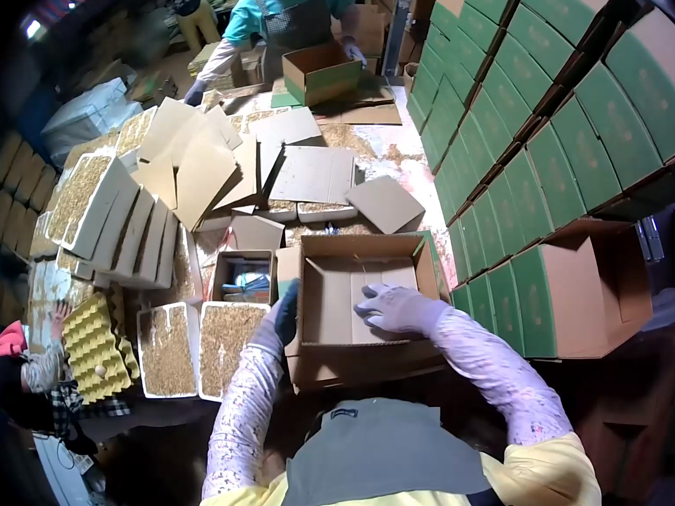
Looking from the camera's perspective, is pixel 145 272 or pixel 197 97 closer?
pixel 145 272

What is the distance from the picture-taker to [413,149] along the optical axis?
3.208ft

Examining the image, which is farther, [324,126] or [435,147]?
[324,126]

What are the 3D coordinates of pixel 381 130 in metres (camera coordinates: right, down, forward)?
(0.172, -0.502, 1.005)

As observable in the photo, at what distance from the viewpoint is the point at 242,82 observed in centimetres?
172.6

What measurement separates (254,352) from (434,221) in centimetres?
70.8

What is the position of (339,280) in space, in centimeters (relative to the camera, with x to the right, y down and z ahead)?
(0.4, 5.8, 56.4)

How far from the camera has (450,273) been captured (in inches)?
31.61

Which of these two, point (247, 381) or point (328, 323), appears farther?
point (328, 323)

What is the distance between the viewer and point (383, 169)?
0.93 m

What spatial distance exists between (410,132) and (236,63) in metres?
1.57

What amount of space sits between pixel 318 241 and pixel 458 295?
0.40 m

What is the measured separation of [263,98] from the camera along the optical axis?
3.459 feet

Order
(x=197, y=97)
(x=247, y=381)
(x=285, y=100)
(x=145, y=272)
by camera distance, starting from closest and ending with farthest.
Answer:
(x=247, y=381)
(x=145, y=272)
(x=197, y=97)
(x=285, y=100)

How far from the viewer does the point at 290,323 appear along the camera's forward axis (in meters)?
0.49

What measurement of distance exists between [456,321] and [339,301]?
9.90 inches

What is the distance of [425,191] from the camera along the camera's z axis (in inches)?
35.64

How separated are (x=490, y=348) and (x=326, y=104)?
99.6cm

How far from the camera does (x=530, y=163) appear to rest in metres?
0.41

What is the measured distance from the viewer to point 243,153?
30.19 inches

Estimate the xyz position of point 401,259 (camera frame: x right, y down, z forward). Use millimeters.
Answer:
(143, 14, 587)

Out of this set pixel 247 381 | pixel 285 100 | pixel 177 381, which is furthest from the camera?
pixel 285 100

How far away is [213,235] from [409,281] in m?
0.64
